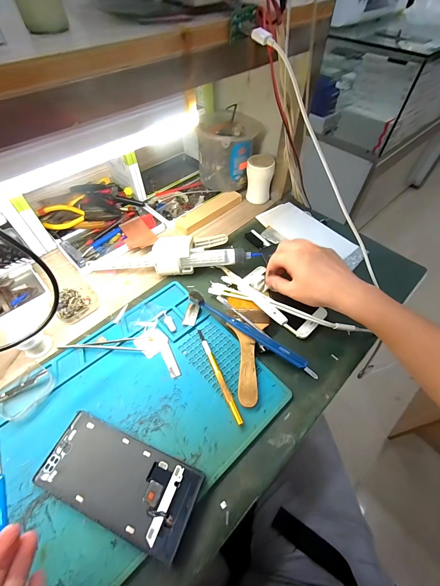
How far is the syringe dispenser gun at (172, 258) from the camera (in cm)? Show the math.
Opposite edges: (89, 266), (254, 253)
Physical size parallel to the image plane ≈ 27.7 cm
Apparent size = √((254 - 89)² + (266 - 253)²) = 166 px
Focal length ≈ 270 px
Distance = focal length · physical size / apparent size = 270 · 27.7 / 166 = 45.1 cm
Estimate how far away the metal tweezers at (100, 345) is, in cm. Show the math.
Opposite edges: (58, 346), (140, 349)
Physical size parallel to the image plane ≈ 11.5 cm
Apparent size = √((140 - 58)² + (349 - 346)²) = 82 px
Distance = focal length · physical size / apparent size = 270 · 11.5 / 82 = 37.9 cm
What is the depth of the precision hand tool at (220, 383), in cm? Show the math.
Opposite edges: (199, 330), (241, 425)
Physical size parallel to the image plane ≈ 13.6 cm
Apparent size = √((241 - 199)² + (425 - 330)²) = 104 px
Distance = focal length · physical size / apparent size = 270 · 13.6 / 104 = 35.3 cm
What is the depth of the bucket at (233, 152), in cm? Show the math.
Opposite edges: (234, 104), (234, 191)
Physical size parallel to the image plane ≈ 18.4 cm
Apparent size = 191 - 104 = 87 px
Distance = focal length · physical size / apparent size = 270 · 18.4 / 87 = 57.1 cm
